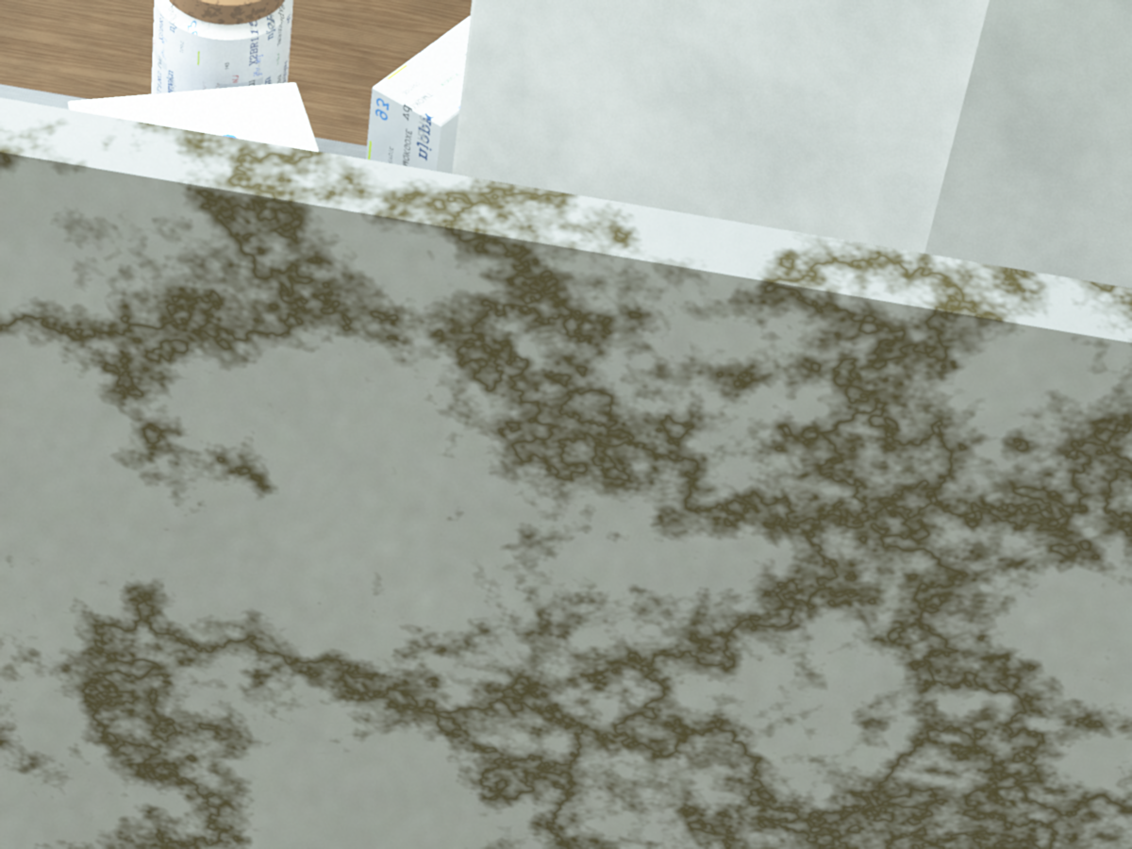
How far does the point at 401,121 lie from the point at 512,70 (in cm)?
16.2

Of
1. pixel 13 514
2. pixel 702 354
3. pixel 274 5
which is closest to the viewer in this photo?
pixel 702 354

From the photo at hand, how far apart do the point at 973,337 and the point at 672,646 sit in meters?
0.140

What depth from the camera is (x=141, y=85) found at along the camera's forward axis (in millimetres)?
2639

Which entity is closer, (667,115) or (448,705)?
(448,705)

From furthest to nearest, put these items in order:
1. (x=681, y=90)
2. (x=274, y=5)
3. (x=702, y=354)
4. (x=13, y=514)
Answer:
(x=274, y=5) > (x=681, y=90) > (x=13, y=514) > (x=702, y=354)

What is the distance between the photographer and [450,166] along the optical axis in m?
1.462

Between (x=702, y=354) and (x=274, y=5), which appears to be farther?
(x=274, y=5)

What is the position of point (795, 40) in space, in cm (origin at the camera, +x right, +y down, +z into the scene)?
(8.5, -14.2, 119.2)

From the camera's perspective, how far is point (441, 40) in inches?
58.15

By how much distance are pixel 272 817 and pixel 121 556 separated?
0.111 metres

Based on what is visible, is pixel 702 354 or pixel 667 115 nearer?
pixel 702 354

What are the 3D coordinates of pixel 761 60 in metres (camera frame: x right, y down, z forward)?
(0.073, -0.136, 1.208)

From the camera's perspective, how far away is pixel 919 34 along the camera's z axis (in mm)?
1153

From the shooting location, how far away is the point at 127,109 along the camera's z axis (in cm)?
138.6

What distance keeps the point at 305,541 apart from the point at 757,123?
1.370ft

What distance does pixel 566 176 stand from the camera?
1308 millimetres

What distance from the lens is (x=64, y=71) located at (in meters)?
2.640

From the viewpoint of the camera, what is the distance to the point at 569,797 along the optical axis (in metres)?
0.921

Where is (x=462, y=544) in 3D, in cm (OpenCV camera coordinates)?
(-2.7, 3.2, 85.5)

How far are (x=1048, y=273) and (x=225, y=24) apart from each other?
0.493 metres

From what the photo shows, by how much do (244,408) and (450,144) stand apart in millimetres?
633

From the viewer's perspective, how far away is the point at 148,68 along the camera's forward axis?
2.655 metres
